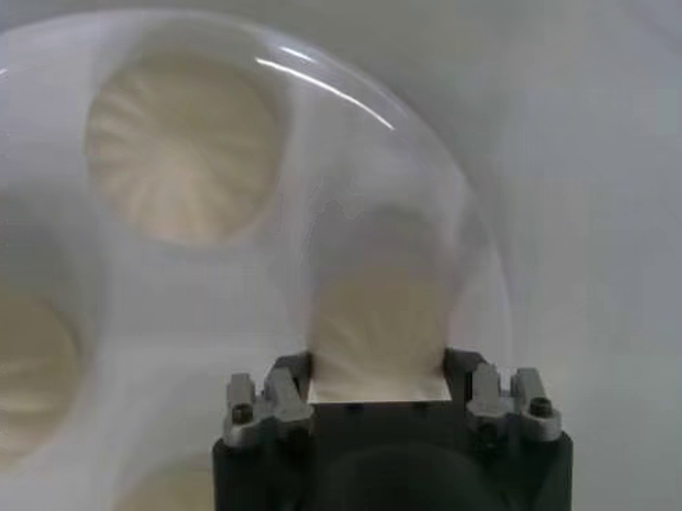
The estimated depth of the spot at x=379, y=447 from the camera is 14.1 cm.
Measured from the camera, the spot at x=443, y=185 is 23.4 cm away.
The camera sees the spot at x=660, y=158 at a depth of 27.9 cm.
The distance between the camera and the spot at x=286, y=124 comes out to 22.5 cm.
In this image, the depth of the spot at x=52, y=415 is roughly 22.1 cm.
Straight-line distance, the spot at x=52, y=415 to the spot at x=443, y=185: 22.0 cm.
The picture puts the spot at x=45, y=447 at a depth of 21.8 cm.
